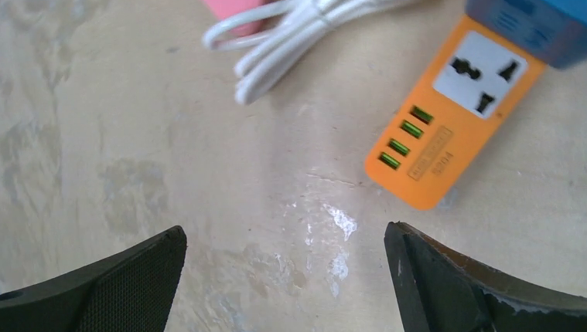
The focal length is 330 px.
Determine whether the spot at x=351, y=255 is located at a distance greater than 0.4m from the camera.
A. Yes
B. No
B. No
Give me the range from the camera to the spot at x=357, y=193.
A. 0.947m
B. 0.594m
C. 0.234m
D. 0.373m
C. 0.234m
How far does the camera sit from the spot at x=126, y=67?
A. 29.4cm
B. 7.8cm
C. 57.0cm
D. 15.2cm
A. 29.4cm
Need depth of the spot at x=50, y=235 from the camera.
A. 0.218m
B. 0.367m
B. 0.367m
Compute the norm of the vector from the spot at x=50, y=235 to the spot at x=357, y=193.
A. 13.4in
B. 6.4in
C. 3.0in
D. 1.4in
A. 13.4in
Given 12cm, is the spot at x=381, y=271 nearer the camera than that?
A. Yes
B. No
B. No
